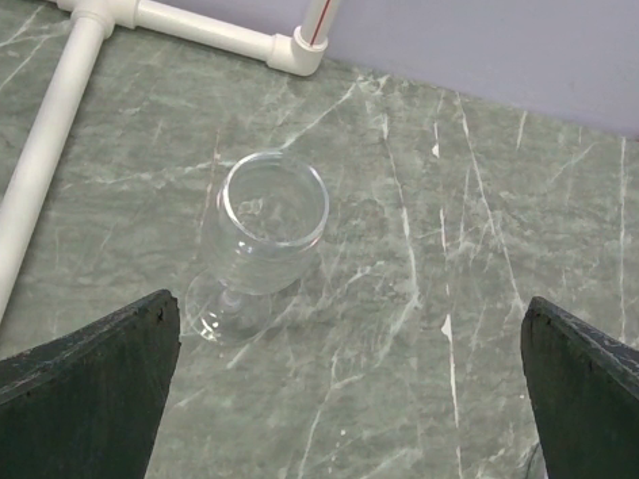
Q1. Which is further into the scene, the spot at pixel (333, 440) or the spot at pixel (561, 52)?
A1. The more distant is the spot at pixel (561, 52).

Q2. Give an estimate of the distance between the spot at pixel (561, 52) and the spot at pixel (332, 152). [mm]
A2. Looks like 273mm.

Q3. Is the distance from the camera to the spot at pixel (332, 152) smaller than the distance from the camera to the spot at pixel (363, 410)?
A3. no

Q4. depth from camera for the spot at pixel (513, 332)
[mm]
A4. 540mm, roughly.

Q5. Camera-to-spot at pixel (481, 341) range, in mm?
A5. Close to 526mm.

